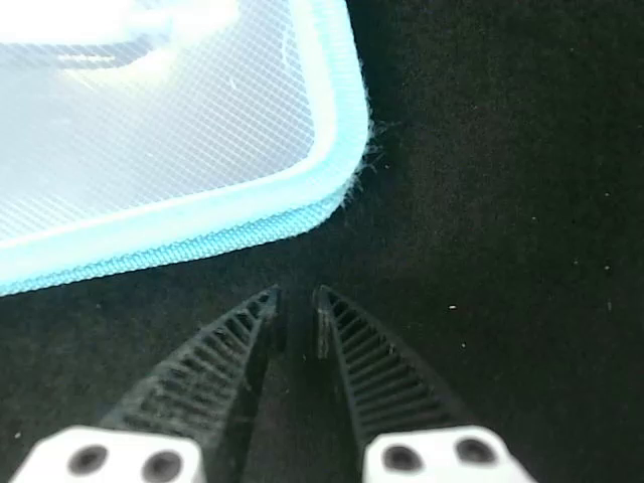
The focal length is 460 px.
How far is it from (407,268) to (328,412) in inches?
2.17

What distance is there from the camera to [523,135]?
157 mm

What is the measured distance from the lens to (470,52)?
6.24 inches

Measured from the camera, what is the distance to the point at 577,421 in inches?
5.98

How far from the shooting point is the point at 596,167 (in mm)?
156

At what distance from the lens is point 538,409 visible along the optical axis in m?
0.152

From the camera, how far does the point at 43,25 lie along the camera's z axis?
0.152m

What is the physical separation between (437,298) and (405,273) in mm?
14

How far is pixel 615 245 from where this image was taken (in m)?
0.155

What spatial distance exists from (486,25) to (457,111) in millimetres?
32

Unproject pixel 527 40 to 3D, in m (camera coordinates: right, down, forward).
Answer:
(0.073, -0.068, 0.159)

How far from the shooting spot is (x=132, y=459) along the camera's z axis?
0.073m

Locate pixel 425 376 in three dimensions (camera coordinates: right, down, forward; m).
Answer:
(0.023, 0.030, 0.097)

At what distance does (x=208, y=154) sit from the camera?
0.153 m

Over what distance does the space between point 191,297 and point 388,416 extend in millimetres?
88

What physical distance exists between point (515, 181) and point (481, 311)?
0.046m

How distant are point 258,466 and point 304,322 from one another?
0.050 meters

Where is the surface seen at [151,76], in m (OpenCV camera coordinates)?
(-0.055, -0.053, 0.153)
